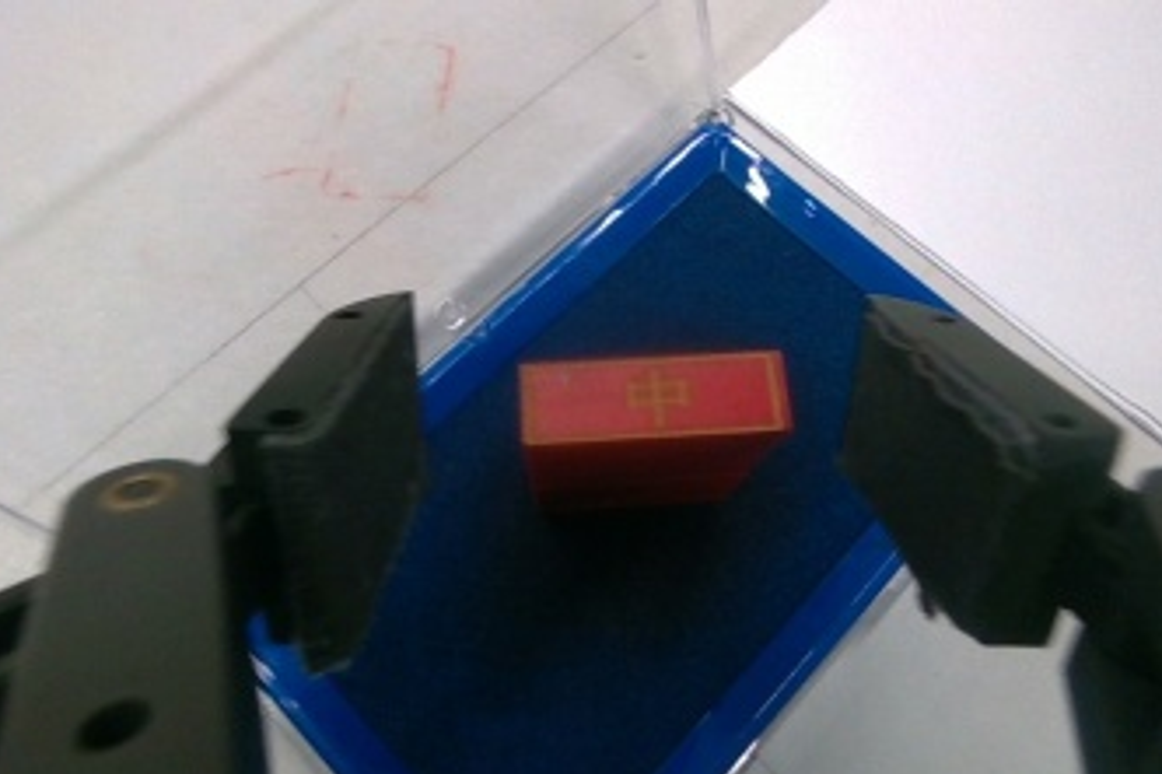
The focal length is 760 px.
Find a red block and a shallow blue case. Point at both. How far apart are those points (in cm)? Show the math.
Red block: pixel (652, 429), depth ≈ 9.2 cm
Shallow blue case: pixel (593, 653), depth ≈ 12.3 cm
Offset across the image ≈ 3.8 cm
Depth offset = 12.3 - 9.2 = 3.1 cm
Straight-line distance = sqrt(offset across the image^2 + depth offset^2) = sqrt(3.8^2 + 3.1^2) = 4.9 cm
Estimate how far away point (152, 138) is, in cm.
16.9
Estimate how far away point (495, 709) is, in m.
0.121
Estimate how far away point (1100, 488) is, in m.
0.070
